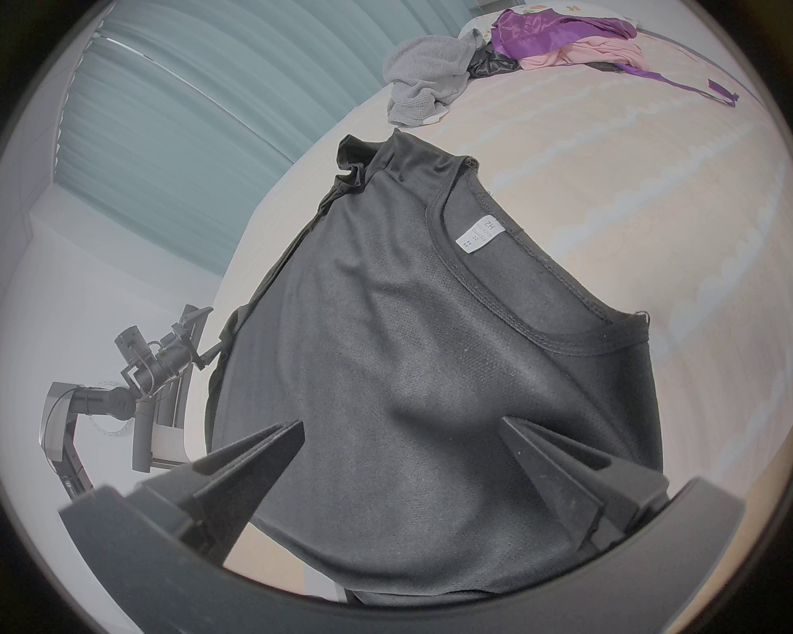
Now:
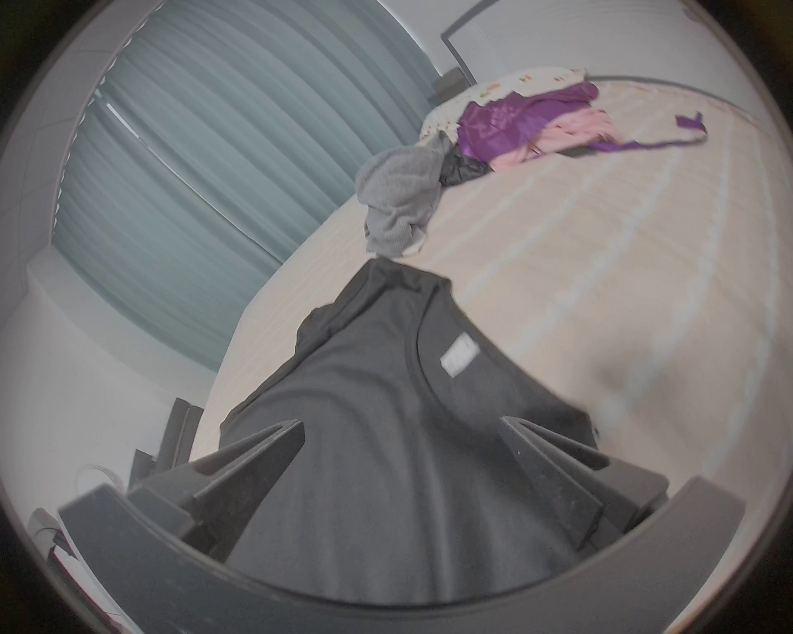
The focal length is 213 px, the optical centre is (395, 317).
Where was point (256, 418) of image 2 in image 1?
[266, 277]
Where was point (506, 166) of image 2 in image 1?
[535, 67]
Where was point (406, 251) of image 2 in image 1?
[427, 119]
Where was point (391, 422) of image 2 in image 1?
[396, 228]
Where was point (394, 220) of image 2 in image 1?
[418, 90]
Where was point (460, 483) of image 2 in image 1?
[454, 259]
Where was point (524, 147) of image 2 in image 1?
[555, 55]
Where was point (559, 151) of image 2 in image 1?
[587, 63]
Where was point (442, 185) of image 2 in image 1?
[471, 75]
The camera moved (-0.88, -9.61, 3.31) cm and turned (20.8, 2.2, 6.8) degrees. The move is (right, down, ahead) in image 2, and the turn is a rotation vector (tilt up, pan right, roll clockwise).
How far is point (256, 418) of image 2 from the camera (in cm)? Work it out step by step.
Same point in image 1: (266, 277)
Lens distortion: too large to triangulate
Estimated depth ≈ 32.4 cm
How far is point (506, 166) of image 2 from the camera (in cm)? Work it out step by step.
Same point in image 1: (535, 67)
Lens distortion: too large to triangulate
Estimated depth ≈ 28.7 cm
